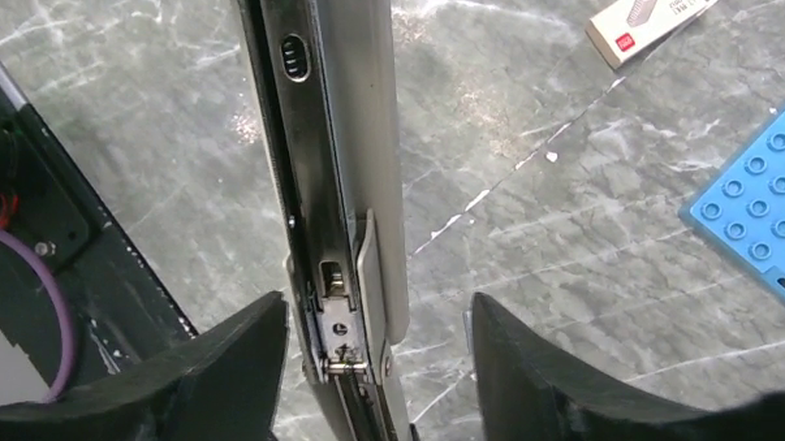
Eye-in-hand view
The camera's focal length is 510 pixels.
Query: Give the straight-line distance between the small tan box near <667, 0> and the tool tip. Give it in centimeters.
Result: 25.2 centimeters
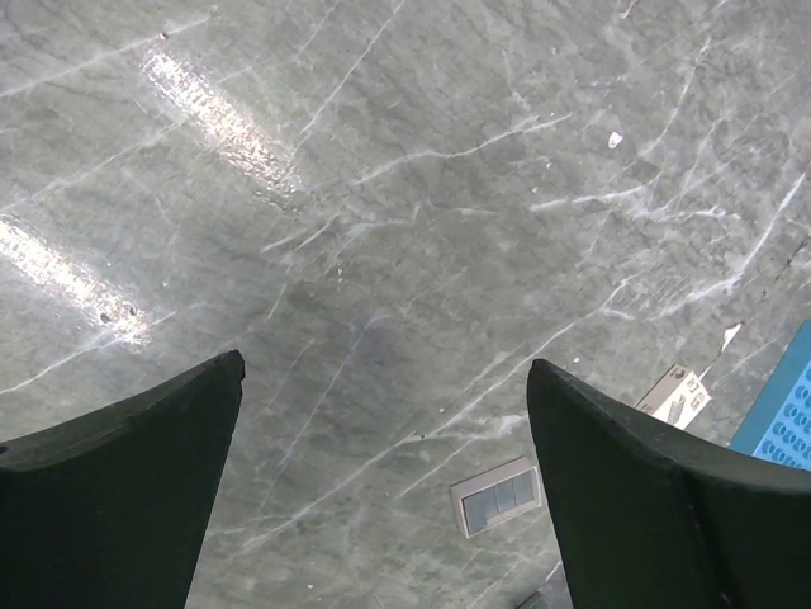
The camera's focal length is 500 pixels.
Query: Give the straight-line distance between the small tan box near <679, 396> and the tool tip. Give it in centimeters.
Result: 26.8 centimeters
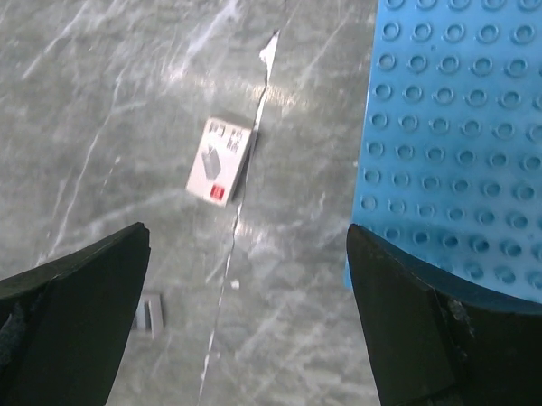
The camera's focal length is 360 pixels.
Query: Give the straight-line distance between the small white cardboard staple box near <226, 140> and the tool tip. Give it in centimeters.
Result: 9.4 centimeters
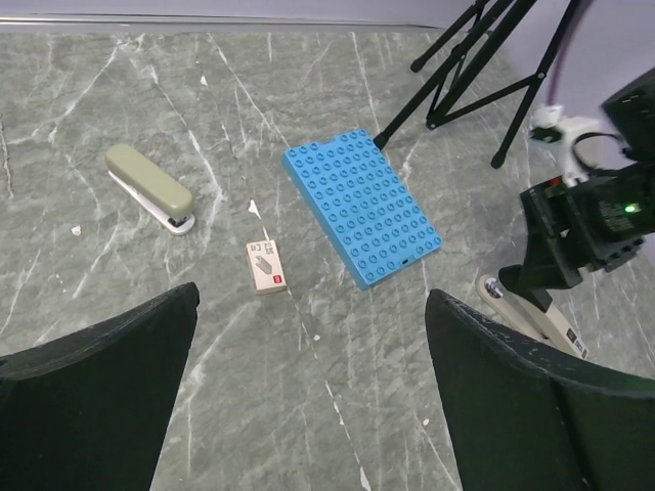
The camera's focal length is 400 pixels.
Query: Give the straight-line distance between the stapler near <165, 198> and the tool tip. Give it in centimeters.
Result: 27.6 centimeters
